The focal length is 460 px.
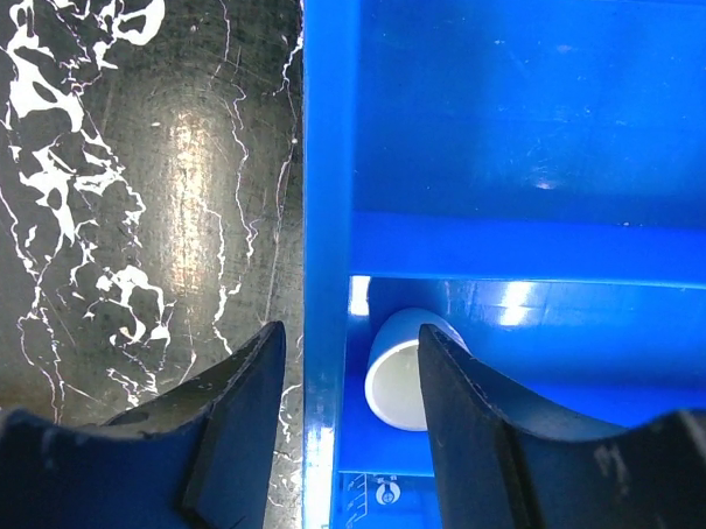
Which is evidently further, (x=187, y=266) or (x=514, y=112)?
(x=187, y=266)

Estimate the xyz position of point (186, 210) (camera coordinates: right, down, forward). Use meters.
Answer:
(-0.071, -0.023, 0.194)

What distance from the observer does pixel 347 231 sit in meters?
0.105

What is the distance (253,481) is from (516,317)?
147 mm

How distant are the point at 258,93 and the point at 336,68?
0.306 ft

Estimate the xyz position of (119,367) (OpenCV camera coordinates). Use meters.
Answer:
(-0.117, 0.052, 0.228)

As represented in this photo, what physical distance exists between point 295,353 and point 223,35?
140 millimetres

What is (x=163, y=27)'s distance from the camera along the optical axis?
16.5 centimetres

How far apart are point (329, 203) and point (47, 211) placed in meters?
0.157

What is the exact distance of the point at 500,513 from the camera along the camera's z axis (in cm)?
6.5

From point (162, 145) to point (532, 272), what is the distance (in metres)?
0.147

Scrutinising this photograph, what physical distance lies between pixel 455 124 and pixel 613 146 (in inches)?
2.44

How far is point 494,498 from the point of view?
6.7cm

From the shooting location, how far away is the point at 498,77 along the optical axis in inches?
6.50

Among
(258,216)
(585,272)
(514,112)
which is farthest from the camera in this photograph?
(258,216)

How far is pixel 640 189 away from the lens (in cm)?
18.0

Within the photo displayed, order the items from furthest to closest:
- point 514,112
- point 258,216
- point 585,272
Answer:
point 258,216 > point 514,112 > point 585,272

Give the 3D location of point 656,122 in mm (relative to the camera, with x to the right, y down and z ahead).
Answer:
(115, -54, 171)

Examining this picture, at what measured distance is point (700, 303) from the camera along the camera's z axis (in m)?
0.202

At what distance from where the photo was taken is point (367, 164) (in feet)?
0.582

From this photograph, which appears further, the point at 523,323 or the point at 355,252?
the point at 523,323

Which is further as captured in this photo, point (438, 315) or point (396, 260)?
point (438, 315)

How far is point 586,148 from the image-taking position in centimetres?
17.4
